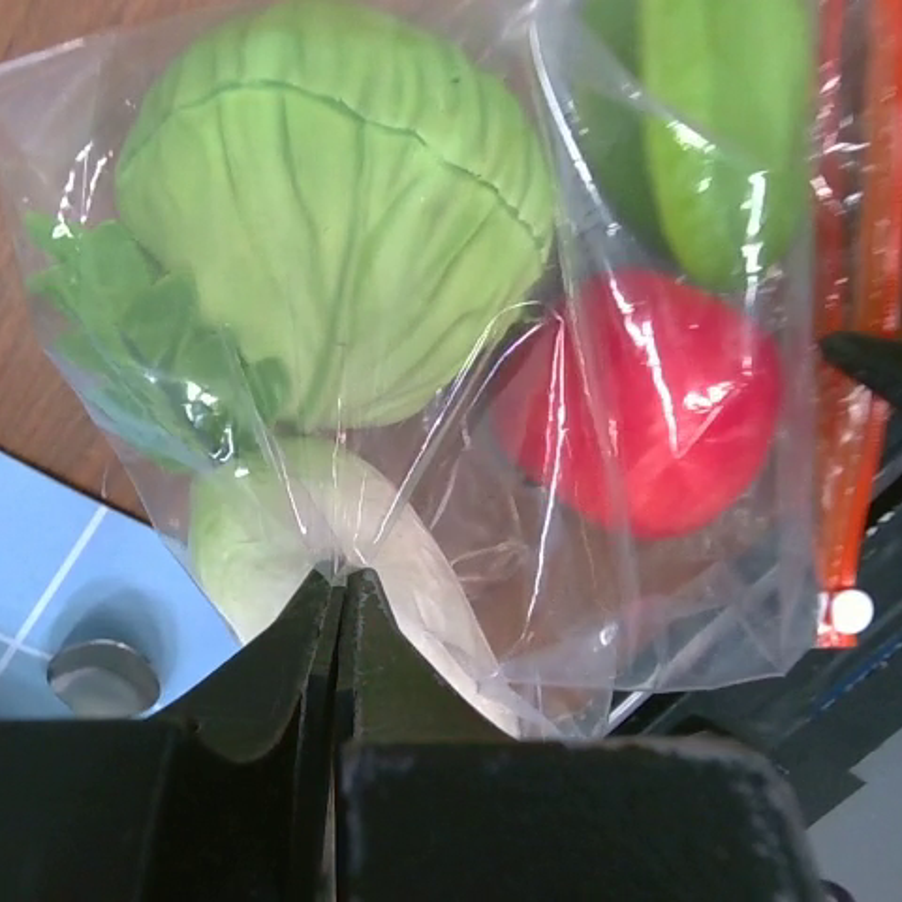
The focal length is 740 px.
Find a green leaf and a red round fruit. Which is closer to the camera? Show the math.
Green leaf: pixel (173, 389), depth ≈ 16.8 cm
Red round fruit: pixel (669, 367), depth ≈ 19.8 cm
Depths: 16.8 < 19.8
Closer to the camera: green leaf
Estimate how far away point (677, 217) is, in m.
0.19
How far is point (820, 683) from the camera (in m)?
0.33
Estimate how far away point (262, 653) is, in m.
0.10
